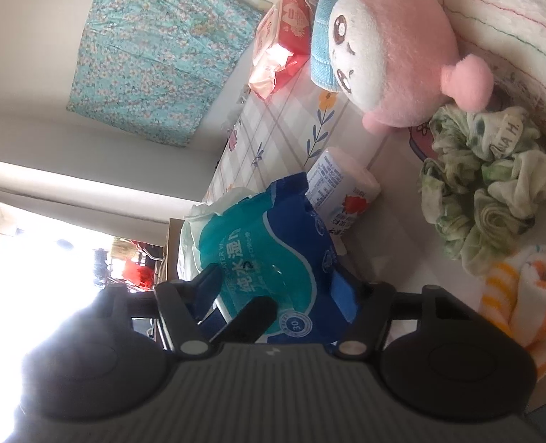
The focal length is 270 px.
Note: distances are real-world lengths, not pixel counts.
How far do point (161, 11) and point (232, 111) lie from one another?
3.184 ft

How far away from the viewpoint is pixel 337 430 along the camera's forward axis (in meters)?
0.036

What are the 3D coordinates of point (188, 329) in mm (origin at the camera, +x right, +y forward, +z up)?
(-22, 66, -29)

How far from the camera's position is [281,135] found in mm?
371

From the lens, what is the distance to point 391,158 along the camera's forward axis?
0.179 m

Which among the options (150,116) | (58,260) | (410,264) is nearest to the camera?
(410,264)

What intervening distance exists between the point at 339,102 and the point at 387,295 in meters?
0.218

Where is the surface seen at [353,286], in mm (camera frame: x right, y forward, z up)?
(32, 101, -26)

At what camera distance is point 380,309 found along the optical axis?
7.6cm

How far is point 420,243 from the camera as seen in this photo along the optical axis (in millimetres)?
149

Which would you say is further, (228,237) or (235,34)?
(235,34)

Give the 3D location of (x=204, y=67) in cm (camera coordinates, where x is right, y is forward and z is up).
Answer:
(-48.3, 164.4, 108.0)

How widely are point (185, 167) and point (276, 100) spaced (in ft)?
5.627

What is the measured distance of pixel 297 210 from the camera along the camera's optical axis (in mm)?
128

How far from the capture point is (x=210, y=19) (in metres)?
1.387

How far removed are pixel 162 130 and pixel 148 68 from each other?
1.730 feet

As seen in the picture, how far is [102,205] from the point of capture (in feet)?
5.452

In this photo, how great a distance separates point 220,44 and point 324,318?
6.327 feet

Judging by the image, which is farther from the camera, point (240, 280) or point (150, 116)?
point (150, 116)

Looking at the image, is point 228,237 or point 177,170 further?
point 177,170

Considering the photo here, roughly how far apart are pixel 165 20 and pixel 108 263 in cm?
243.9

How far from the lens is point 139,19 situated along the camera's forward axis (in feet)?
4.159

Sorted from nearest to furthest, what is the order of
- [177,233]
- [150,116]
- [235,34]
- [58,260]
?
[177,233]
[235,34]
[150,116]
[58,260]
